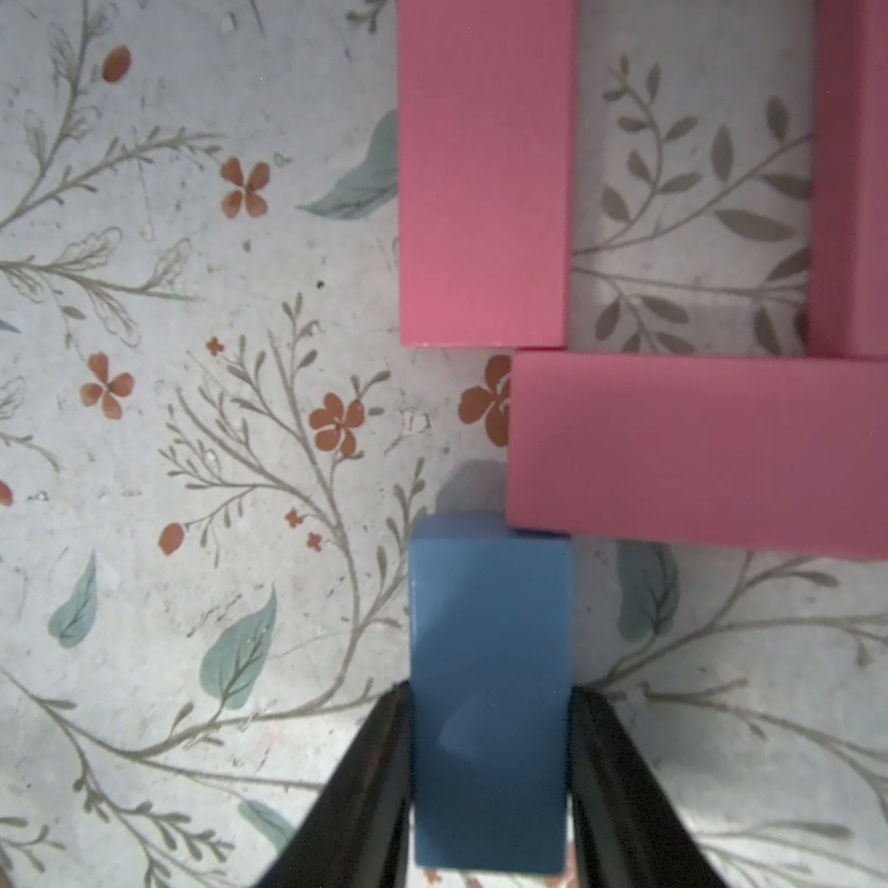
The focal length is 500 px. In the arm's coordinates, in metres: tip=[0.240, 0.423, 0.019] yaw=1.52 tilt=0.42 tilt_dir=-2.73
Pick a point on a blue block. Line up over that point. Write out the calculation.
Blue block: at (492, 601)
Where the gripper would land: (500, 720)
Offset right in the picture ≈ 0.000 m
Offset up in the picture ≈ 0.025 m
Picture right, in the arm's axes = (cos(yaw), sin(yaw)) = (cos(1.52), sin(1.52)) = (0.051, 0.999)
Picture up, in the arm's axes = (-sin(yaw), cos(yaw)) = (-0.999, 0.051)
Move = offset right · picture right + offset up · picture up = 0.000 · (0.051, 0.999) + 0.025 · (-0.999, 0.051) = (-0.025, 0.001) m
New position = tip + move = (0.240, 0.423) + (-0.025, 0.001) = (0.215, 0.424) m
Distance to move = √((-0.025)² + 0.001²) = 0.025 m
Lined up before the move (within 0.02 m)? 0.025 ≥ 0.02, so no
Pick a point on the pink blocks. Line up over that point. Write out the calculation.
Pink blocks: at (709, 453)
Where the gripper would land: (500, 720)
Offset right in the picture ≈ 0.035 m
Offset up in the picture ≈ 0.050 m
Picture right, in the arm's axes = (cos(yaw), sin(yaw)) = (cos(1.52), sin(1.52)) = (0.051, 0.999)
Picture up, in the arm's axes = (-sin(yaw), cos(yaw)) = (-0.999, 0.051)
Move = offset right · picture right + offset up · picture up = 0.035 · (0.051, 0.999) + 0.050 · (-0.999, 0.051) = (-0.048, 0.038) m
New position = tip + move = (0.240, 0.423) + (-0.048, 0.038) = (0.192, 0.461) m
Distance to move = √((-0.048)² + 0.038²) = 0.061 m
Lined up before the move (within 0.02 m)? 0.061 ≥ 0.02, so no
